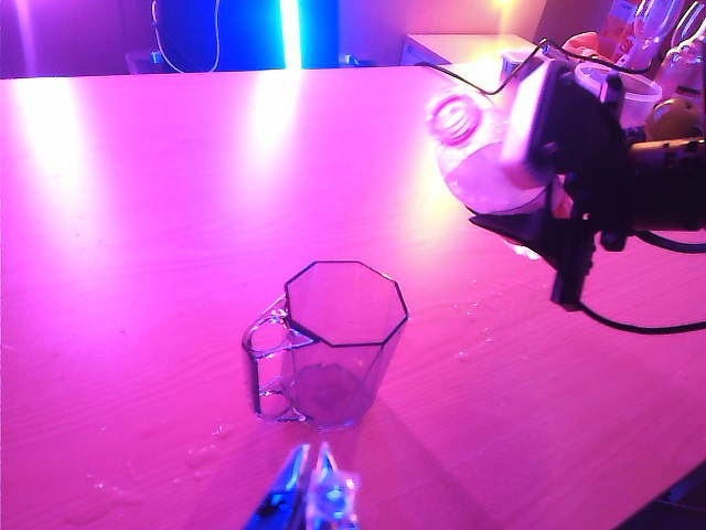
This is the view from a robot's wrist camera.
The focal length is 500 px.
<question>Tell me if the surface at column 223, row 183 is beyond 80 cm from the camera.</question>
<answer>no</answer>
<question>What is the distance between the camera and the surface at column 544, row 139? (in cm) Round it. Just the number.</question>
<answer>30</answer>
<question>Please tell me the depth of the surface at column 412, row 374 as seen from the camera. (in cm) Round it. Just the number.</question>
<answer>42</answer>
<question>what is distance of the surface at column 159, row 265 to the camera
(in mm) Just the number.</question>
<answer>471</answer>
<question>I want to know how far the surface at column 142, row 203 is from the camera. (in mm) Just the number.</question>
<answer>541</answer>
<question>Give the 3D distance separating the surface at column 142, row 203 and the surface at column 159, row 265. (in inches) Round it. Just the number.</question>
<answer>4</answer>
